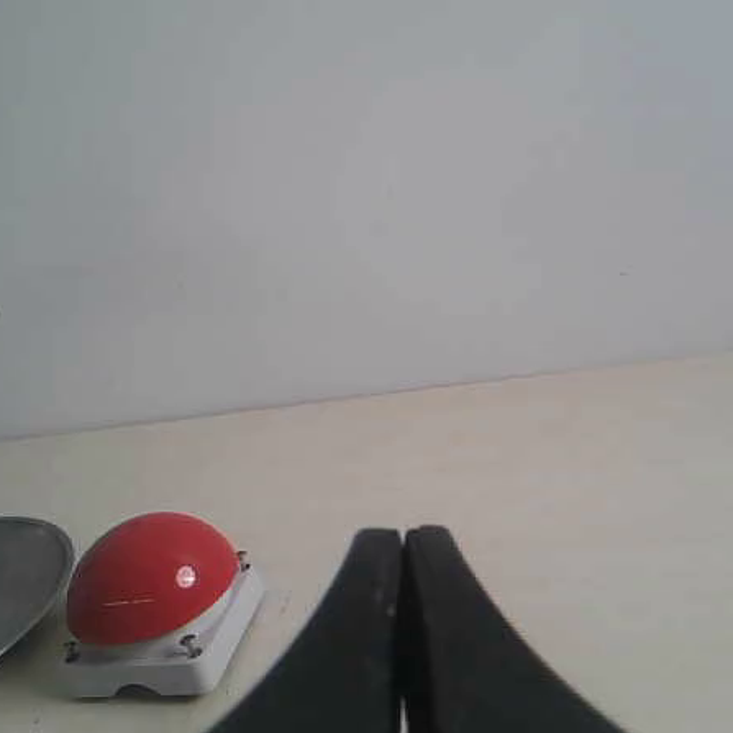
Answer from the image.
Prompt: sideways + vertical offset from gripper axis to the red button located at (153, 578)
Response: left by 4.7 in / down by 6.8 in

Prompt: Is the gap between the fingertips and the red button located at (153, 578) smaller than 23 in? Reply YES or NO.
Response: YES

